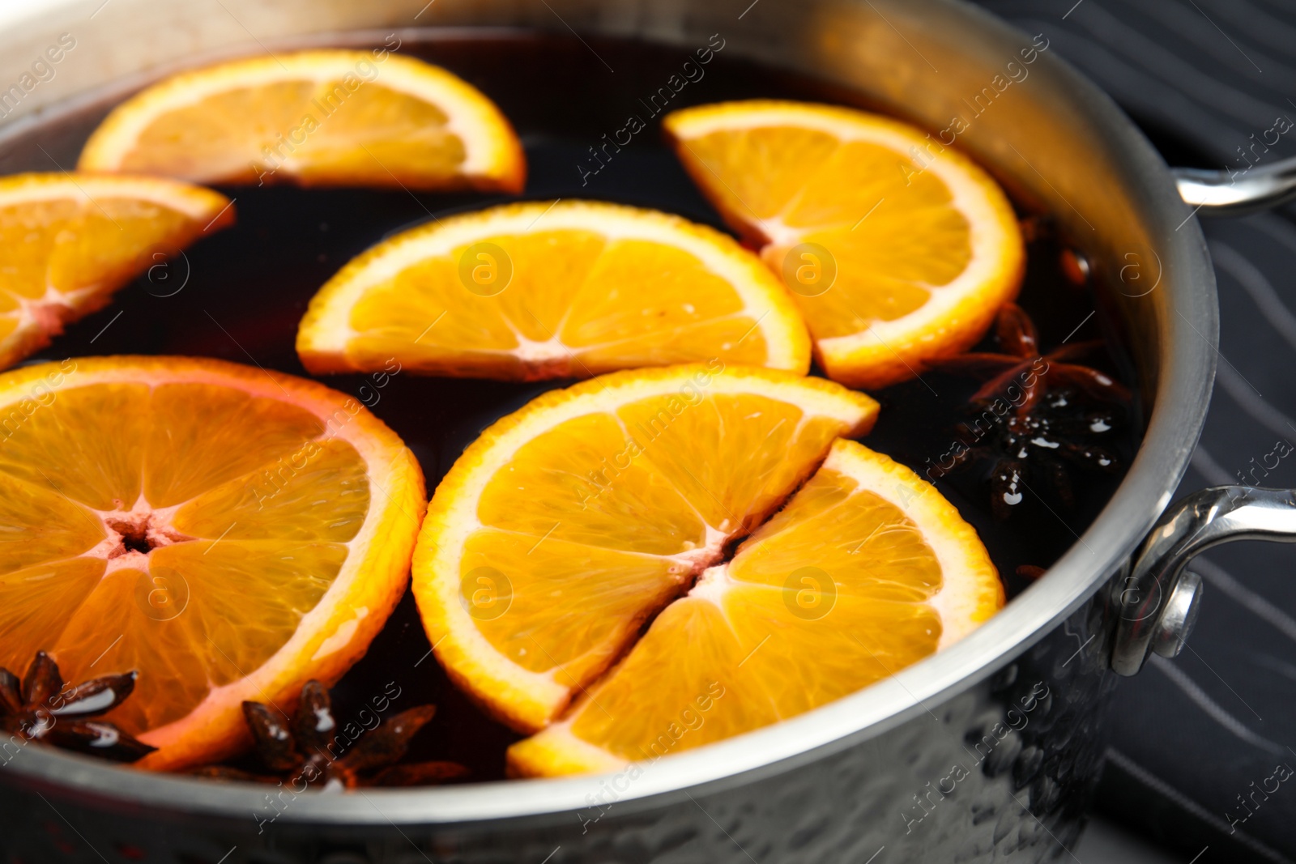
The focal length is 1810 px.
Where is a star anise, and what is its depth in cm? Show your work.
Position in the image: (321, 741)
Edges: (196, 770), (466, 770)
Size in the image = 466 - 196 = 270 px
True size: about 3.1 cm
Distance from the camera = focal length * true size / size in the image = 1810 * 3.1 / 270 = 20.8 cm
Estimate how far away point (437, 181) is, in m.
0.284
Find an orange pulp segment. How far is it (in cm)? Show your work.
Position in the image: (554, 298)
Edges: (313, 302), (787, 294)
Size in the image = sqrt((787 - 313)^2 + (302 - 294)^2) = 474 px
True size: about 6.7 cm
Distance from the camera = focal length * true size / size in the image = 1810 * 6.7 / 474 = 25.6 cm
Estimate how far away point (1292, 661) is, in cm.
28.2
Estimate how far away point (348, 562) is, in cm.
22.3
